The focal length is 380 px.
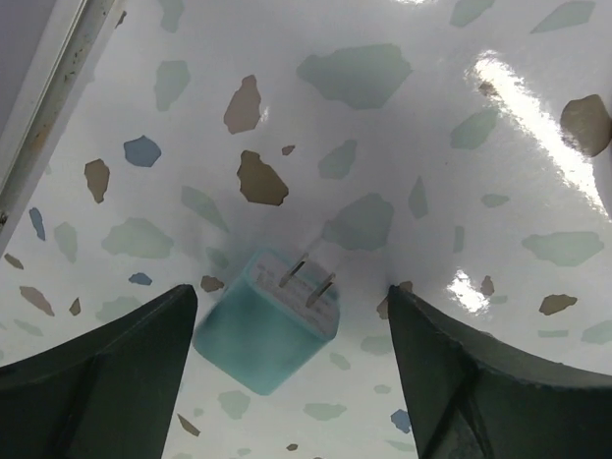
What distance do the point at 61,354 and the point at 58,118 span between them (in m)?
0.111

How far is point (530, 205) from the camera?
0.413 ft

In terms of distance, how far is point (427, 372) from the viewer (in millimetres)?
101

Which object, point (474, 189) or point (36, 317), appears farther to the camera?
point (36, 317)

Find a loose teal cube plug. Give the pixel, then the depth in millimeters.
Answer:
[261, 335], 140 millimeters

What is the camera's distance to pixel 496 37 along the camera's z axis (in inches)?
4.26

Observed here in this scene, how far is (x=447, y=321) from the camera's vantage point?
0.339 feet

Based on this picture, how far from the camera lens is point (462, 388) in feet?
0.260

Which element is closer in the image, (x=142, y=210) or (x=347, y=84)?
(x=347, y=84)

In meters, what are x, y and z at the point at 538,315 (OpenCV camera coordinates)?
(0.088, 0.033, 0.142)

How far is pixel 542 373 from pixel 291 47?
0.110 metres

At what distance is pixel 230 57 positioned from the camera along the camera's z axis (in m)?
0.126

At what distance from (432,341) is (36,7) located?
18.2cm

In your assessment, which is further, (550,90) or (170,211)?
(170,211)

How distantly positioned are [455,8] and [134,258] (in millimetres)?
155

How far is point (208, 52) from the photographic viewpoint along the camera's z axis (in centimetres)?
12.7

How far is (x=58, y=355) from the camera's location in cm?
8.3

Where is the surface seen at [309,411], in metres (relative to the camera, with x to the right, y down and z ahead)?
(0.002, 0.090, 0.189)
